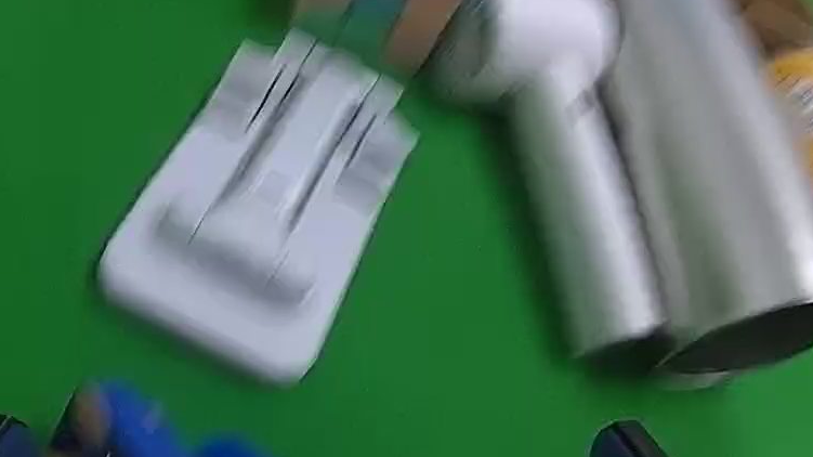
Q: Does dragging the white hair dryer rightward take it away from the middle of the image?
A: yes
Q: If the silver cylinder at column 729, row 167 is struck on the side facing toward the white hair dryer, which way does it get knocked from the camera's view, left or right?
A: right
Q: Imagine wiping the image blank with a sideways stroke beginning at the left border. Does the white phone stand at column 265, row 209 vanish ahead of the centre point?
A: yes
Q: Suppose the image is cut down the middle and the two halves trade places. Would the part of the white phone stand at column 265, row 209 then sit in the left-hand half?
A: no
